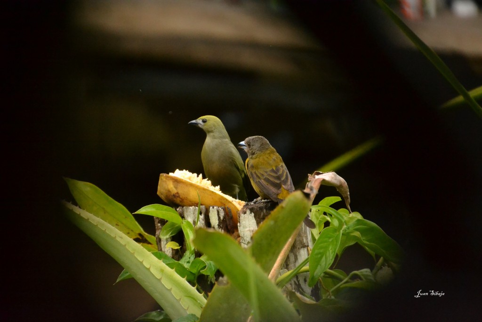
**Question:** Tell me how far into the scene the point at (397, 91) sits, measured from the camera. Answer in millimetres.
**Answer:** 716 millimetres

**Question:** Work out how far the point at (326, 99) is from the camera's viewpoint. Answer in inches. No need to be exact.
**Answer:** 29 inches

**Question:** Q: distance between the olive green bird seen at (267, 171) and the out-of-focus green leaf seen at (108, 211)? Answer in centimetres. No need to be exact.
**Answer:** 23 centimetres

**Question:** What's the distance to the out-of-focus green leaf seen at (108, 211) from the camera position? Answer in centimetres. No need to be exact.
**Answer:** 76 centimetres

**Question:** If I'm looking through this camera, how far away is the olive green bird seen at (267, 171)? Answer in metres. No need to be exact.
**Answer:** 0.75 metres

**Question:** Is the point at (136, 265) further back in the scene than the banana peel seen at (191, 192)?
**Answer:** No

